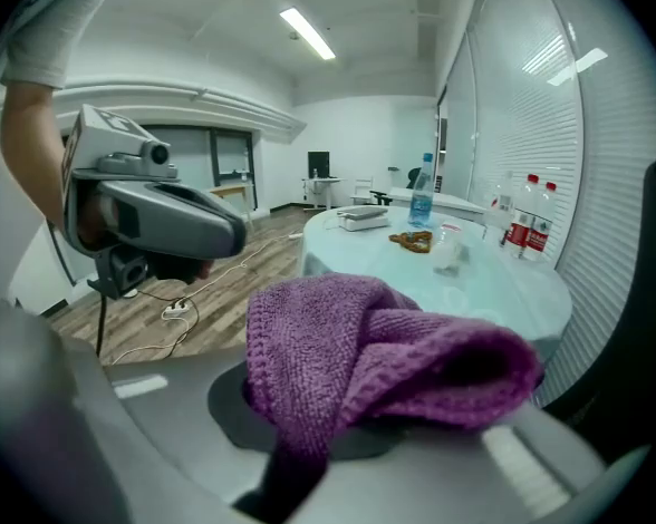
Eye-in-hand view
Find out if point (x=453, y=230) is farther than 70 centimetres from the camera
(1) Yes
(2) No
(2) No
